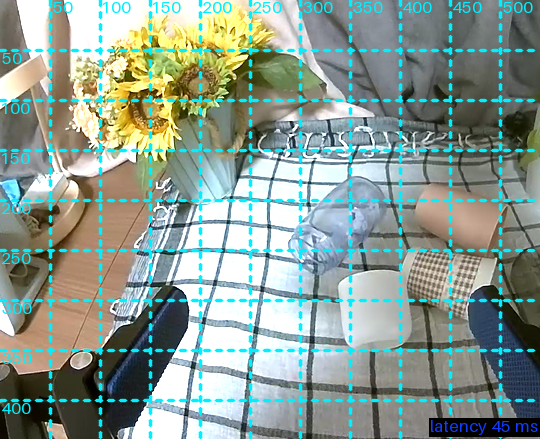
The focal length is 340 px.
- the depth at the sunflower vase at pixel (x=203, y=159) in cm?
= 45.1
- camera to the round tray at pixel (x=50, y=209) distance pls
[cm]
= 51.5
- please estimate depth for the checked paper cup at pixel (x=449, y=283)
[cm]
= 28.7
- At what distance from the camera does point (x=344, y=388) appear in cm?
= 28.6
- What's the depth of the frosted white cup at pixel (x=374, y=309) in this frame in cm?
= 27.9
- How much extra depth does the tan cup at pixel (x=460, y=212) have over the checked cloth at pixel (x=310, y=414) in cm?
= 7.0
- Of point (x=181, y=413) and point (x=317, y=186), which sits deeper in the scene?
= point (x=317, y=186)
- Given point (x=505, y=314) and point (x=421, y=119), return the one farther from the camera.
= point (x=421, y=119)
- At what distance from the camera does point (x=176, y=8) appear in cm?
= 43.6
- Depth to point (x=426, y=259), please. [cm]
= 31.1
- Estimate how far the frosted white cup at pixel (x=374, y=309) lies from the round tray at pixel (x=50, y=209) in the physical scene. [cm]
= 54.6
